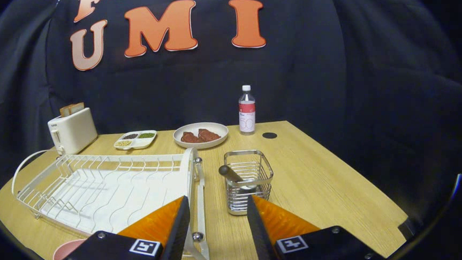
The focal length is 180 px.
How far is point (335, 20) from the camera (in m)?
0.571
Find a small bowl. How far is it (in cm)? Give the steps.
Location: (216, 128)
Edge pixels: (173, 135), (227, 135)
Apparent size = 227 - 173 = 54 px
Actual size ≈ 19.1 cm
Depth = focal length × actual size / apparent size = 180 × 19.1 / 54 = 63.7 cm
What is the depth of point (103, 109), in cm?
74.9
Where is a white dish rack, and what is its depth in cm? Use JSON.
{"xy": [94, 192], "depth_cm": 29.5}
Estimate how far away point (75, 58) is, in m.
0.644
